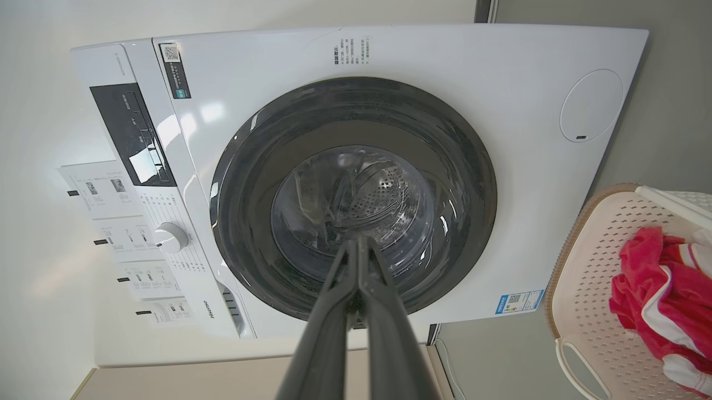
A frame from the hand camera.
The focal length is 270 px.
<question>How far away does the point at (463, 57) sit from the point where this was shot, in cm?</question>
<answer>36.7</answer>
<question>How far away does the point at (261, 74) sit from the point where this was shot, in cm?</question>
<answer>36.9</answer>
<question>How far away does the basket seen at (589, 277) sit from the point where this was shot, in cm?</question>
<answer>43.2</answer>
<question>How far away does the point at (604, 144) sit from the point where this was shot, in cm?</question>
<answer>43.6</answer>
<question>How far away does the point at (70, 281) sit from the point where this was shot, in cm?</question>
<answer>92.8</answer>
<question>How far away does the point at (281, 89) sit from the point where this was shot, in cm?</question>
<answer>38.0</answer>
